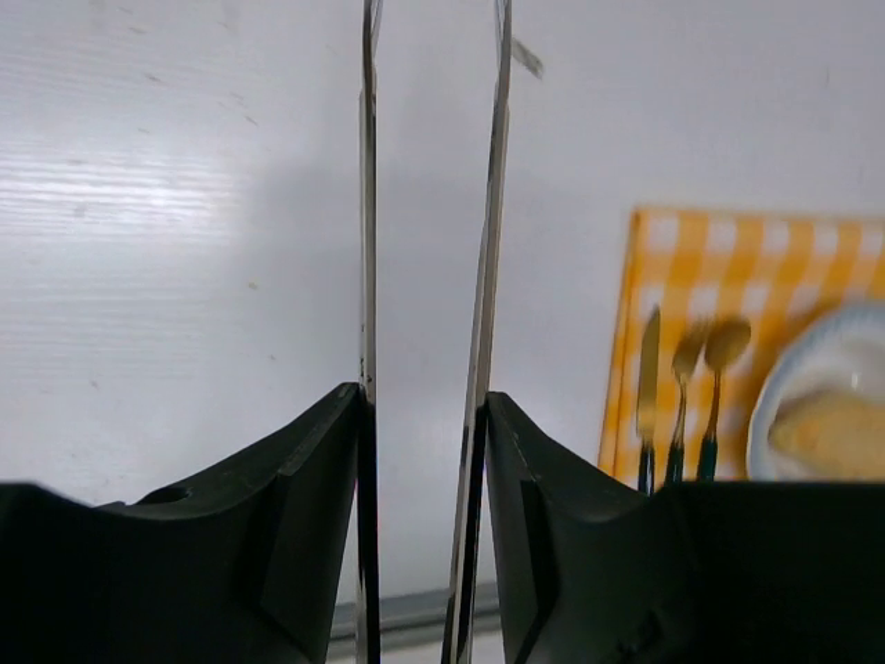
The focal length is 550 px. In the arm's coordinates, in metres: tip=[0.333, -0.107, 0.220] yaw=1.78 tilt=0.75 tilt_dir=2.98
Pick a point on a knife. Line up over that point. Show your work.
Knife: pixel (646, 394)
Going straight down, the gripper lands at: (328, 303)
Offset right in the picture ≈ 0.242 m
Offset up in the picture ≈ -0.080 m
Picture right, in the arm's axes = (cos(yaw), sin(yaw)) = (cos(1.78), sin(1.78)) = (-0.208, 0.978)
Picture up, in the arm's axes = (-sin(yaw), cos(yaw)) = (-0.978, -0.208)
Move = offset right × picture right + offset up × picture up = 0.242 × (-0.208, 0.978) + (-0.080) × (-0.978, -0.208) = (0.028, 0.253) m
Goal = tip + move = (0.333, -0.107) + (0.028, 0.253) = (0.361, 0.146) m
Distance to move = √(0.028² + 0.253²) = 0.255 m
Lined up to begin with (within 0.02 m)? 0.255 ≥ 0.02, so no
